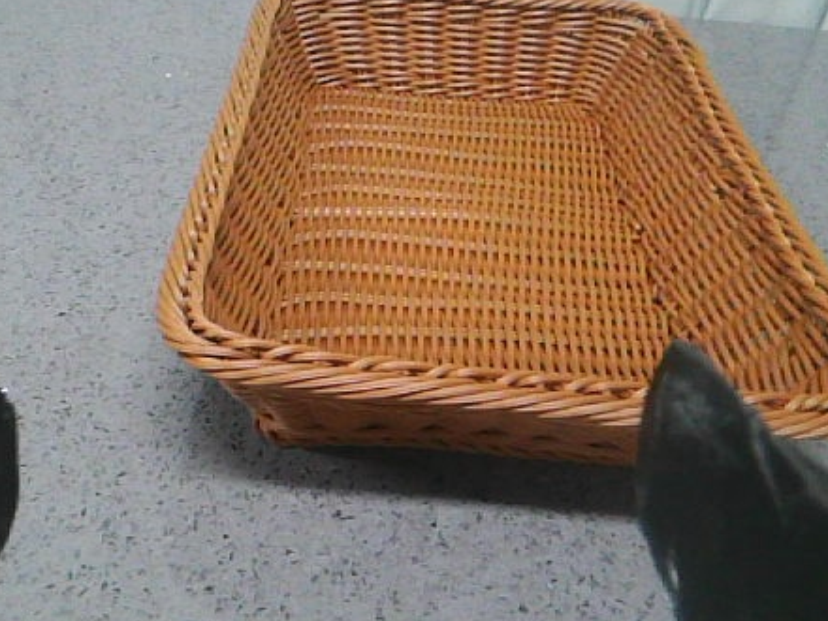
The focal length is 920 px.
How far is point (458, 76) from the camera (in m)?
0.559
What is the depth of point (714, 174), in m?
0.419
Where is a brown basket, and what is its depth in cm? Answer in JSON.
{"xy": [471, 198], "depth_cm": 46.8}
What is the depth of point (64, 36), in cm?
61.0
